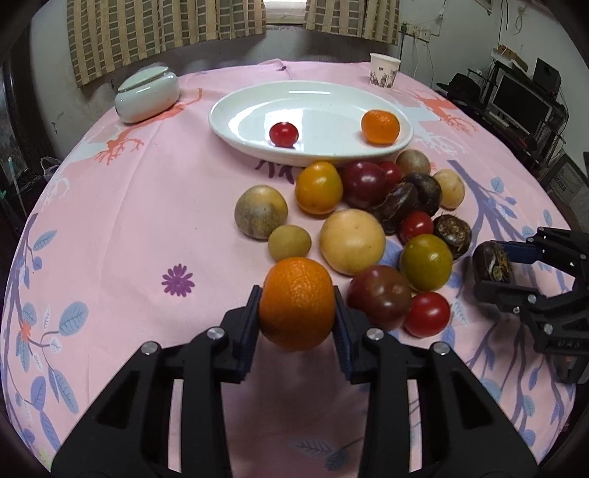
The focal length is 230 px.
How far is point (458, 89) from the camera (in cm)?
82.4
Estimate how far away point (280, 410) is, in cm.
9.7
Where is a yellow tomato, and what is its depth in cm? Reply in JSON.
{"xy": [319, 187], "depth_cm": 16.4}
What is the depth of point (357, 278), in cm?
12.0
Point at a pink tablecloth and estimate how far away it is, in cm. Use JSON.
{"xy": [129, 228], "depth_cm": 16.5}
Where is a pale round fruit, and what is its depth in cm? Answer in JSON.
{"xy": [352, 241], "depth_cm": 13.6}
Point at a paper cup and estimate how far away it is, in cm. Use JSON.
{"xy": [384, 70], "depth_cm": 36.7}
